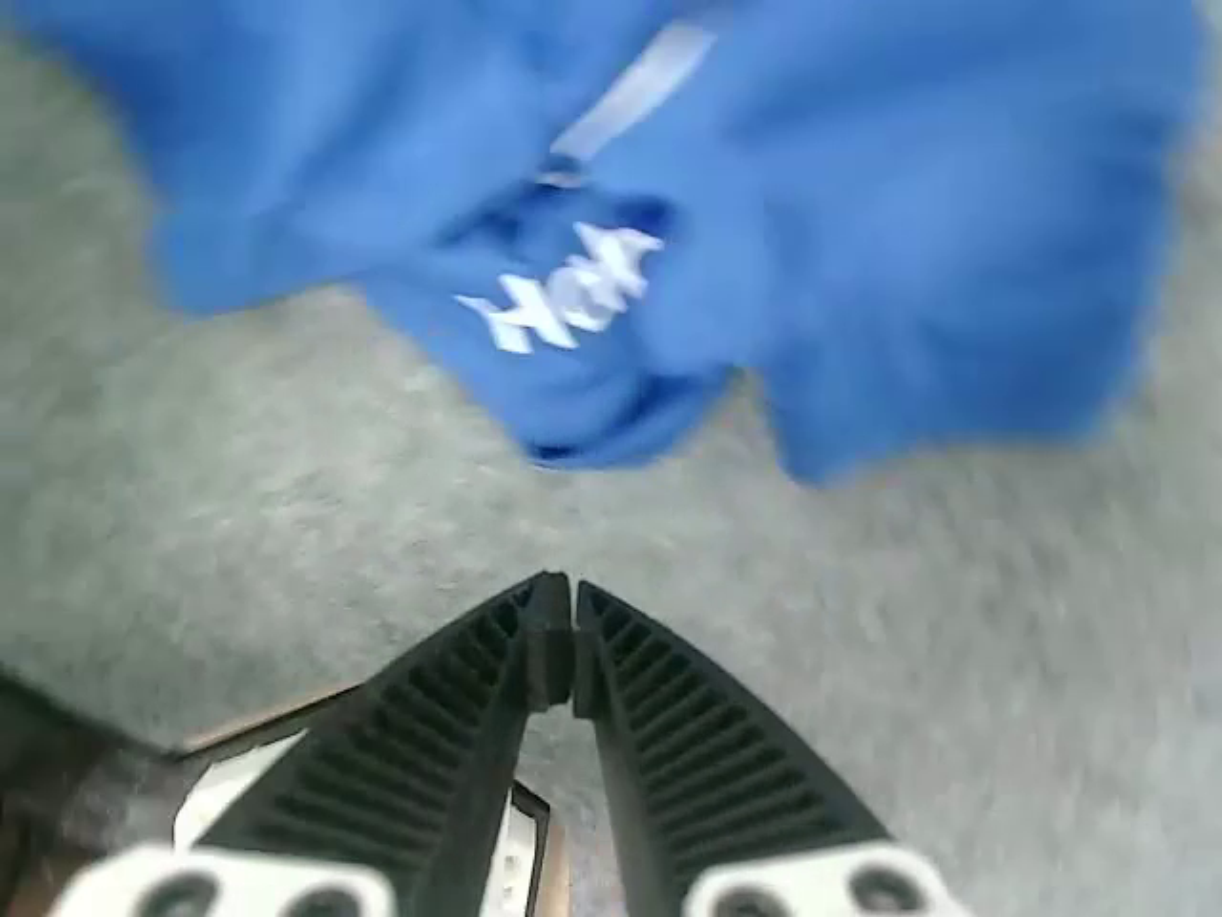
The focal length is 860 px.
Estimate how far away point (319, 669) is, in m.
0.247
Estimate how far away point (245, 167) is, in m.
0.203
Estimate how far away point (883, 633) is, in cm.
25.2
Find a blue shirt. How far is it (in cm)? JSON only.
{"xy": [862, 230], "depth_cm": 20.9}
